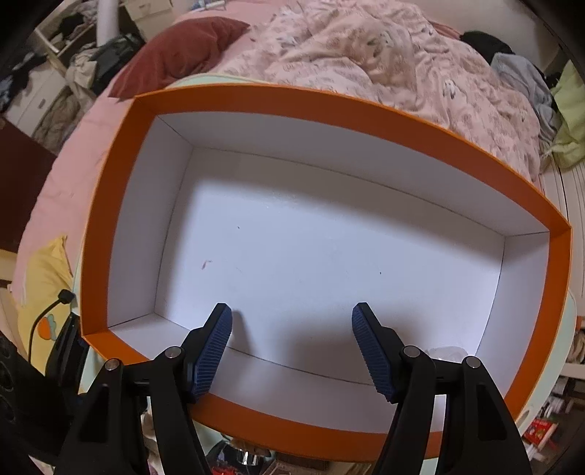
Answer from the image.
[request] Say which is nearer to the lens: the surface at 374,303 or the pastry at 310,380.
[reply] not in frame
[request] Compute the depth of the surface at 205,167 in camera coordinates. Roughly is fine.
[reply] 5 inches
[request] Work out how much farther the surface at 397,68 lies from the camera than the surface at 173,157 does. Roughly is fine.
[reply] 9 inches
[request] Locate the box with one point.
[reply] 110,219
